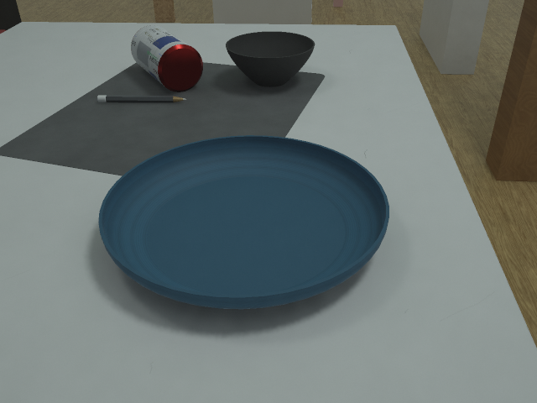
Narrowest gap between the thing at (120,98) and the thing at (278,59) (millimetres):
86
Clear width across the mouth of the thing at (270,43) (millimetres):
120
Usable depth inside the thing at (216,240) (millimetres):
30
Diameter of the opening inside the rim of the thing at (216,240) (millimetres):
235
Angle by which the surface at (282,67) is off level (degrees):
59
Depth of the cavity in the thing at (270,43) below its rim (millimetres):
50
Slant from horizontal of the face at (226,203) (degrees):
0
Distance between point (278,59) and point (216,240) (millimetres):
330
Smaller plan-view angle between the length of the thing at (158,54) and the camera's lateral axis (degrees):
60
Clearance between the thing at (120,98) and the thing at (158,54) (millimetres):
21
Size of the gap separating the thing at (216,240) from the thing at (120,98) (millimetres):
180
